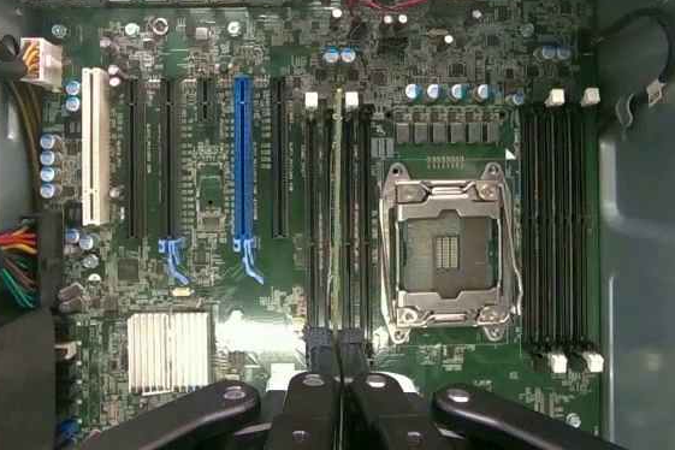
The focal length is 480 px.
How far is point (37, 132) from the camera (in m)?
0.268
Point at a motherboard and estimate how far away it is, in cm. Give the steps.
Position in the image: (276, 173)
Edges: (64, 214), (597, 202)
Apparent size = sqrt((597 - 64)**2 + (214 - 202)**2) = 533 px
Real size ~ 30.9 cm
Depth = focal length * real size / apparent size = 480 * 30.9 / 533 = 27.8 cm
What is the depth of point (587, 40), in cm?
27.8
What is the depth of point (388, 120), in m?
0.276
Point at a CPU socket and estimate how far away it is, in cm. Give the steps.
Position in the image: (449, 266)
Edges: (448, 179), (452, 325)
Apparent size = sqrt((452 - 448)**2 + (325 - 179)**2) = 146 px
Real size ~ 8.3 cm
Depth = focal length * real size / apparent size = 480 * 8.3 / 146 = 27.3 cm
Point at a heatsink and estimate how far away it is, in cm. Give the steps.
Position in the image: (169, 344)
Edges: (129, 353), (209, 353)
Apparent size = 209 - 129 = 80 px
Real size ~ 4.4 cm
Depth = focal length * real size / apparent size = 480 * 4.4 / 80 = 26.4 cm
